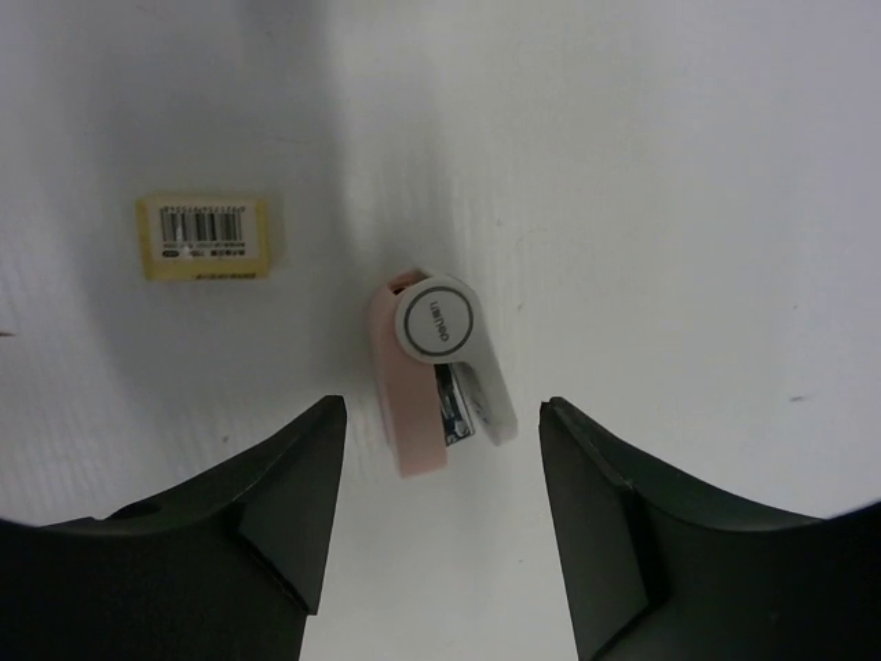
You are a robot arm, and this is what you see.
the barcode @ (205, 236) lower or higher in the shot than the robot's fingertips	higher
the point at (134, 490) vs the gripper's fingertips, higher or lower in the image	lower
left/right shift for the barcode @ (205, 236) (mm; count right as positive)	-63
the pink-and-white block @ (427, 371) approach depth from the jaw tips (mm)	17
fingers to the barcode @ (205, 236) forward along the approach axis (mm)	35
